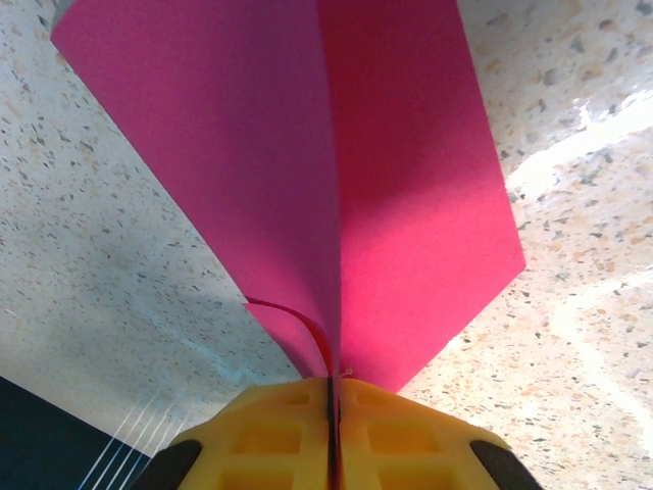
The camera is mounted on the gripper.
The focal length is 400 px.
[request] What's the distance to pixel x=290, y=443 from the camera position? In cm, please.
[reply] 7.2 cm.
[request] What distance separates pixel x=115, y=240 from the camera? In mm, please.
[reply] 163 mm.
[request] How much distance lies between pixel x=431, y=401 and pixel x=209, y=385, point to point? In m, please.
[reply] 0.150 m.
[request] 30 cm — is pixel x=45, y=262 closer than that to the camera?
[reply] Yes.
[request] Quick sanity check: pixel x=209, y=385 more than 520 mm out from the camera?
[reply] No.
